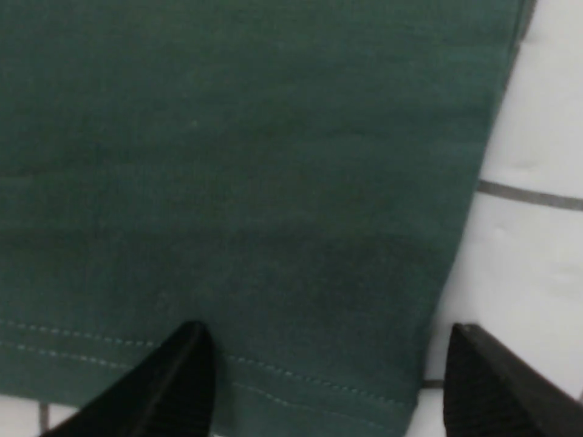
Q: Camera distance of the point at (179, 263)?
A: 0.110 m
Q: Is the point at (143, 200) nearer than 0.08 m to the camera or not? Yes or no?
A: no
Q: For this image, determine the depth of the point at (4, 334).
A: 0.123 m
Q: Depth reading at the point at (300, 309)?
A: 0.111 m
